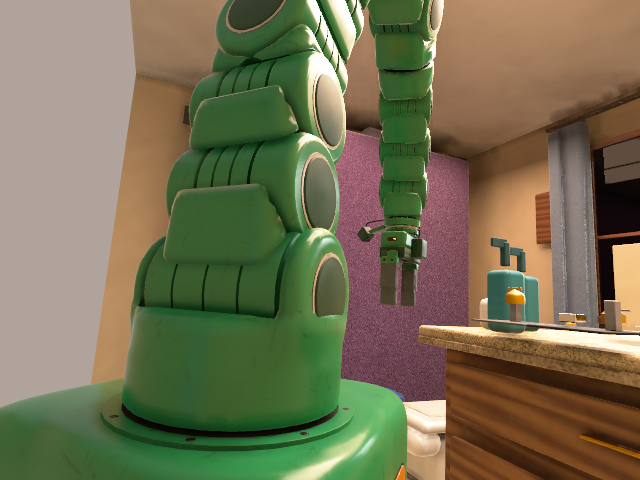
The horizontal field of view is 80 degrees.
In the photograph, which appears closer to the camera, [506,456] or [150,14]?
[506,456]

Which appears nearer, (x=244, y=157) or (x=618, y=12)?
(x=244, y=157)

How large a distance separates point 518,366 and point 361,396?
2.834ft

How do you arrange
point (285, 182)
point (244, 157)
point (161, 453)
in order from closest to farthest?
point (161, 453), point (285, 182), point (244, 157)

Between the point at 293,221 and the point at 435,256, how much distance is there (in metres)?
3.260

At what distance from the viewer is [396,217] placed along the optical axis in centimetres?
72.2

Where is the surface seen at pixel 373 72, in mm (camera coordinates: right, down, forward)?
(389, -1217, 2754)

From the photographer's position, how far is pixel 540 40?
2.326 metres

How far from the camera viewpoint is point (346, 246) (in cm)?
301.8

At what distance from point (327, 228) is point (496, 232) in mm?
3845

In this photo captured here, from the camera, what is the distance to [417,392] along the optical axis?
312.4cm

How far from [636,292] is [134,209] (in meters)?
3.086

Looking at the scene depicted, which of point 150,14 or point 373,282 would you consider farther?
point 373,282

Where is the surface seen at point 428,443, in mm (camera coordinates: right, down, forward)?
(525, 984, 1833)

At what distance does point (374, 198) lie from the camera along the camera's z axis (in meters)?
3.176

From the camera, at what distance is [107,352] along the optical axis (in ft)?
8.737

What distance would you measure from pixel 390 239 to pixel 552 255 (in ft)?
9.101

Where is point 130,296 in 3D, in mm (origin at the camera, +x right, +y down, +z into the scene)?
(-1380, 412, 2761)

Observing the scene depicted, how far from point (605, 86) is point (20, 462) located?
3.607 meters

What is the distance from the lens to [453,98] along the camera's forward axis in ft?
9.954

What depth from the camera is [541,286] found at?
10.658 ft

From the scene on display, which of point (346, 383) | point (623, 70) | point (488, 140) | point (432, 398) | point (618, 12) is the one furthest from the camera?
point (488, 140)

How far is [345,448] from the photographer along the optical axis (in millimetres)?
235
